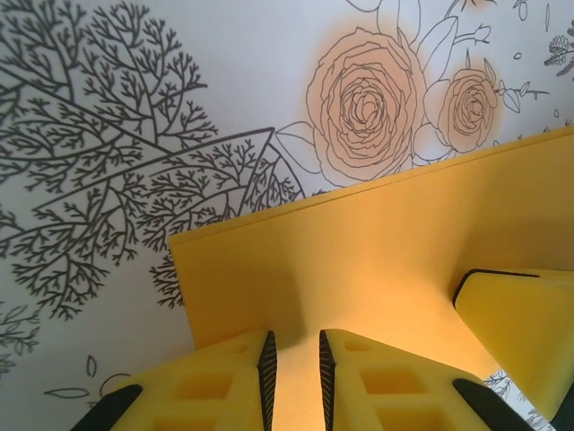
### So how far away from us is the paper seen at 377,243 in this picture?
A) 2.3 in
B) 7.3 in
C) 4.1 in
C

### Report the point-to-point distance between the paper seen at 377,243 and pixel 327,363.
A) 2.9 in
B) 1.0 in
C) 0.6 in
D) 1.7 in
D

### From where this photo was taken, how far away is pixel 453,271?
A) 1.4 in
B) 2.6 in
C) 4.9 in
C

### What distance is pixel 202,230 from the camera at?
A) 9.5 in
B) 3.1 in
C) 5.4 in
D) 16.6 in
B

